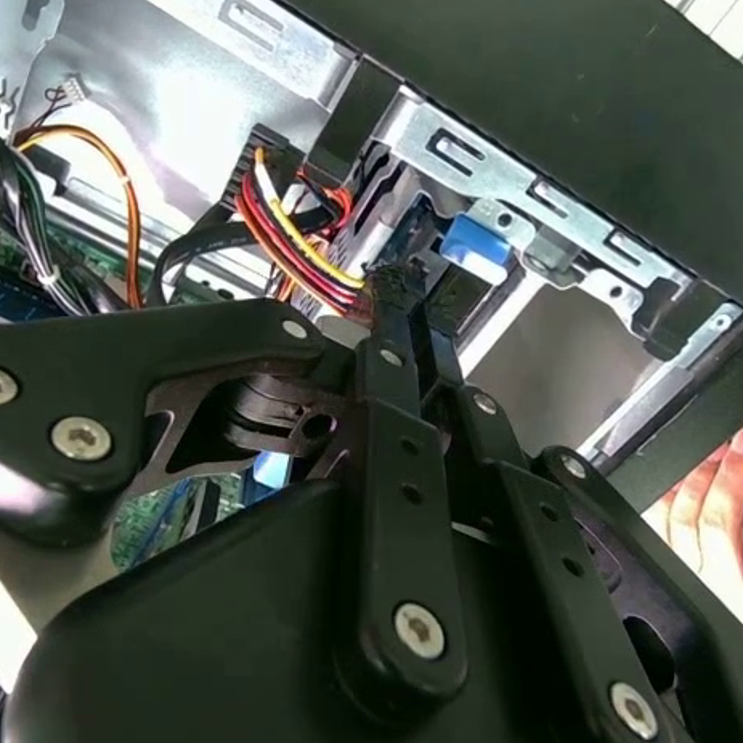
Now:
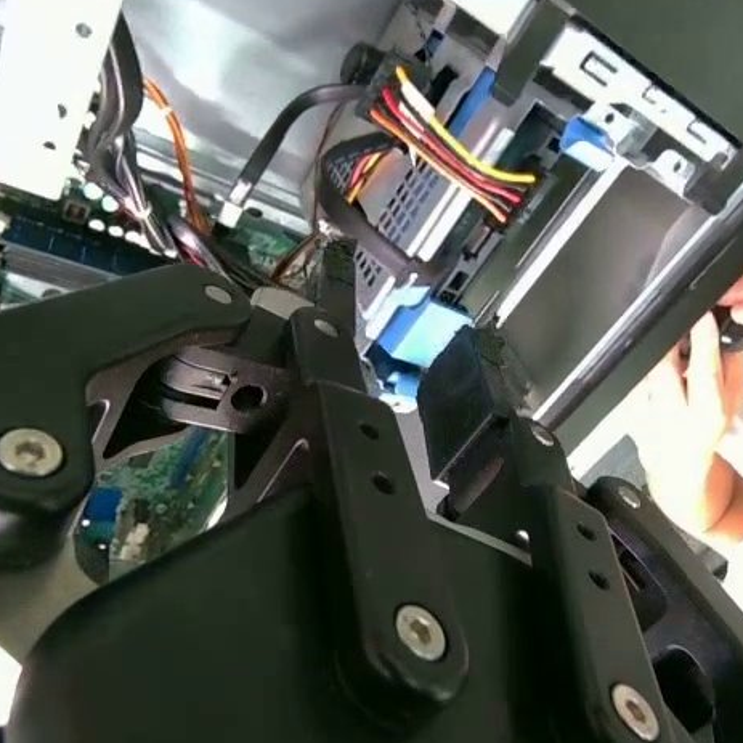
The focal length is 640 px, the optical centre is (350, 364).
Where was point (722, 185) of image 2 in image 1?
[677, 322]
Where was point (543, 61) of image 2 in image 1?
[377, 137]
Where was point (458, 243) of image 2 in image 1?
hidden
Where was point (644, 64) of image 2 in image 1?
[516, 153]
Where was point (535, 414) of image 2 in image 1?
hidden
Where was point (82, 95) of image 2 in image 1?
out of view
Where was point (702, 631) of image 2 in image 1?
on the gripper
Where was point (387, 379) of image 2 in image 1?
hidden
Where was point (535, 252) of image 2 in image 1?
hidden
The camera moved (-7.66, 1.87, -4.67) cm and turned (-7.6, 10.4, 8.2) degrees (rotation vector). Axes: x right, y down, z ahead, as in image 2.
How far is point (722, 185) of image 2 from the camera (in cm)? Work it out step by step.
Same point in image 1: (677, 322)
Lens distortion: small
Corrected for the turn = (677, 322) rotated by (7.6, -10.4, -8.2) degrees = (533, 205)
Parallax in x = 533 - 722 = -189 px
Pixels from centre = 533 - 350 = 183 px
Depth = (focal length * move right - pixels from centre * move ahead) / parallax = (640 * (-7.66) - 183 * (-4.67)) / (-189) = (-4902.4 - (-854.61)) / (-189) = -4047.79 / (-189) = 21.4 cm
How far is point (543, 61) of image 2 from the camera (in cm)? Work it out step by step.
Same point in image 1: (377, 137)
Lens distortion: small
Corrected for the turn = (377, 137) rotated by (7.6, -10.4, -8.2) degrees = (217, 39)
Parallax in x = 217 - 543 = -326 px
Pixels from centre = 217 - 350 = -133 px
Depth = (focal length * move right - pixels from centre * move ahead) / parallax = (640 * (-7.66) - (-133) * (-4.67)) / (-326) = (-4902.4 - 621.11) / (-326) = -5523.51 / (-326) = 16.9 cm
